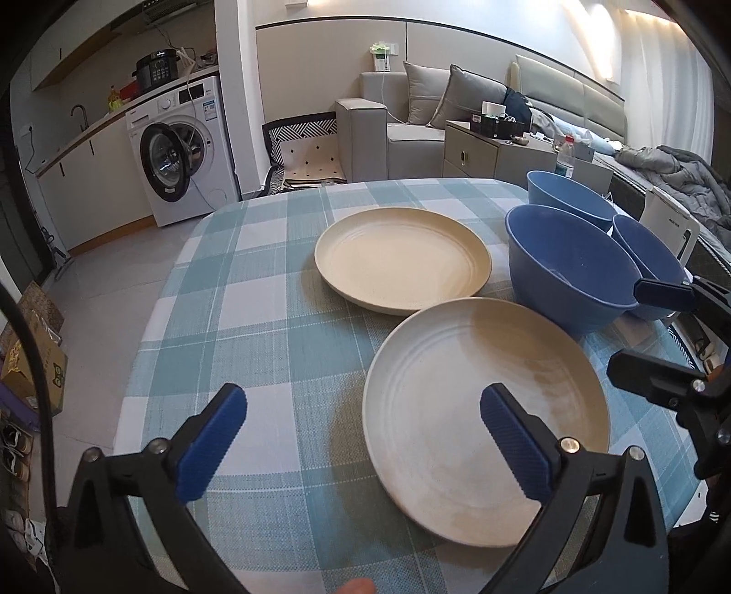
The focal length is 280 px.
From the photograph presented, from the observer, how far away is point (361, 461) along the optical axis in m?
0.173

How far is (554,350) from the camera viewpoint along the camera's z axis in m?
0.202

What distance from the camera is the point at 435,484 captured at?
15.3 centimetres

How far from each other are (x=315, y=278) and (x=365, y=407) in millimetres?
183

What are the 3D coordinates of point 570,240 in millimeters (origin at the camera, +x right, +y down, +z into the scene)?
(253, -77, 267)

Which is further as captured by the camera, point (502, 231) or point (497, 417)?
point (502, 231)

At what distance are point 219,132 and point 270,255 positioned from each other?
4.430 feet

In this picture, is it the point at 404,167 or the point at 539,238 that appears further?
the point at 404,167

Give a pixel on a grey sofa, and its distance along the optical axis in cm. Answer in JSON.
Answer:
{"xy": [411, 137], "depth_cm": 124.6}

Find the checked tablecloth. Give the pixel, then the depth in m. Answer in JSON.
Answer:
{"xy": [274, 320], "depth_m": 0.269}

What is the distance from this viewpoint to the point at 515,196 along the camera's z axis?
487 mm

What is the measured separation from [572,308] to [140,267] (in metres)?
1.715

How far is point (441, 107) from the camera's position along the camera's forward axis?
1.348 meters

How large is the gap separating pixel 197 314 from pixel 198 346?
0.162 ft

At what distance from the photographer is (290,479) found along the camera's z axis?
6.37 inches

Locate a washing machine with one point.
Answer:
(178, 165)

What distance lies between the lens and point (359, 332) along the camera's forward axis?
0.256 m

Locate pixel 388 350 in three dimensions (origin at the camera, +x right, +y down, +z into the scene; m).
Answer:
(0.018, 0.034, 0.201)

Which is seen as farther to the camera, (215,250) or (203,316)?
(215,250)

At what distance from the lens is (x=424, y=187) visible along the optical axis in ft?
1.637
